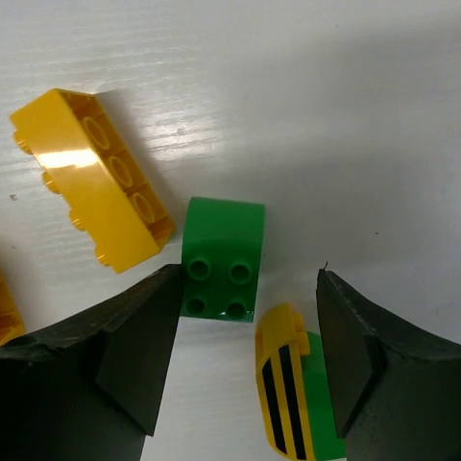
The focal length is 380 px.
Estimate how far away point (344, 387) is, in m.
0.097
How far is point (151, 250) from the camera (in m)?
0.135
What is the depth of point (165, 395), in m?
0.188
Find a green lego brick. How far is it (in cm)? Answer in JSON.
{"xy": [225, 230], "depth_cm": 14.4}
